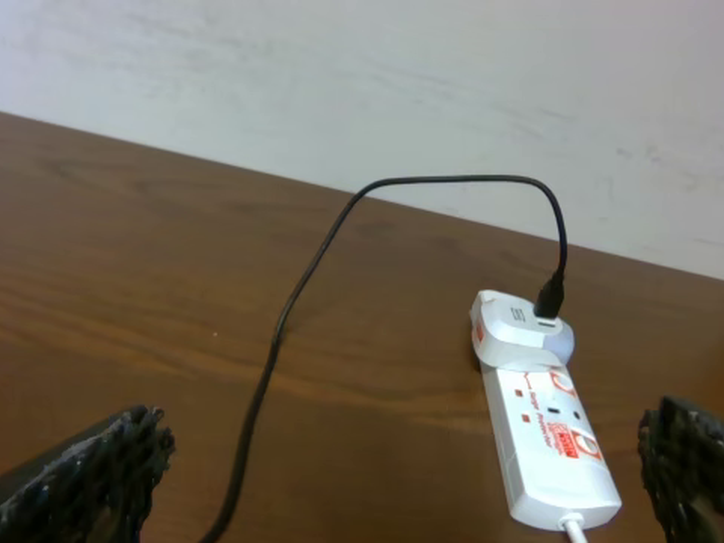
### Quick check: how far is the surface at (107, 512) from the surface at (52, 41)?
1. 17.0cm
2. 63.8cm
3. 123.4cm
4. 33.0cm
2.

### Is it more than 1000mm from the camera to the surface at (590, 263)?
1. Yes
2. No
2.

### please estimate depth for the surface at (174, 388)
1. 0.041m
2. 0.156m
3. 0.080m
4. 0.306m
4.

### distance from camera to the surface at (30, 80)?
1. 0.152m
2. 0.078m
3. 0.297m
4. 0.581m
4.

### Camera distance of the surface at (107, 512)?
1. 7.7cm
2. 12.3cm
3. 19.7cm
1.

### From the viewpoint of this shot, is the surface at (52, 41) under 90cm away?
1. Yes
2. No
1.

